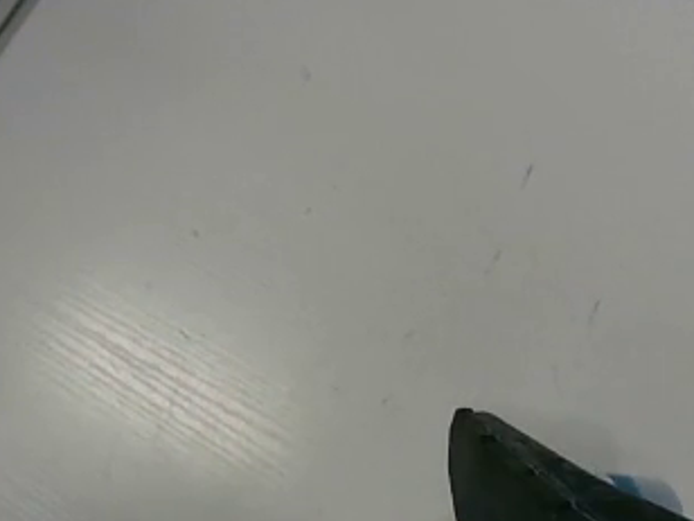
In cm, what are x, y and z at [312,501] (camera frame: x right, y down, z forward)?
(-1.9, 13.0, 47.2)

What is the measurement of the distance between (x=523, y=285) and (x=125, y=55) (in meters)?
0.27

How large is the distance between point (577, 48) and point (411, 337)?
208 mm

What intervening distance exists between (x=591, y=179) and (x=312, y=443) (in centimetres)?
22.8

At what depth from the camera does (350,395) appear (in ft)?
1.60

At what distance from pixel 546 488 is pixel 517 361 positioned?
41.2 cm

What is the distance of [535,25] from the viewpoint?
0.56 metres

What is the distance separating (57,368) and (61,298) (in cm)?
3.9

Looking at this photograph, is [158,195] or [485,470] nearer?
[485,470]

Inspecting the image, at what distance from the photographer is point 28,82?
497 mm

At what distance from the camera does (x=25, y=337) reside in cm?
46.4

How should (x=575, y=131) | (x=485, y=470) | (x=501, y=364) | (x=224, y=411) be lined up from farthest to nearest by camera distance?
(x=575, y=131), (x=501, y=364), (x=224, y=411), (x=485, y=470)

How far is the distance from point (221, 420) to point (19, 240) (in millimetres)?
150

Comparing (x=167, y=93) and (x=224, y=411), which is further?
(x=167, y=93)

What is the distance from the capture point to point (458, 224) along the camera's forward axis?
0.52m

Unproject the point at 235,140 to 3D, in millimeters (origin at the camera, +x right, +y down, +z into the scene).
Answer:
(-65, -68, 511)

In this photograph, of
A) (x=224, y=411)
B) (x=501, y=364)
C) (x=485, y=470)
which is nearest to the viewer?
(x=485, y=470)

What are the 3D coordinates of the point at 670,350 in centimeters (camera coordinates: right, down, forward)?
(18.4, 5.3, 53.0)

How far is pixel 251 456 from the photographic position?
47.2 centimetres

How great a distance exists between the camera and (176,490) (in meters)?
0.46

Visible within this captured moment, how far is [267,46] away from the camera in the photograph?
528 mm

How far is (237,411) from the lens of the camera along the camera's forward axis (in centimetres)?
47.6
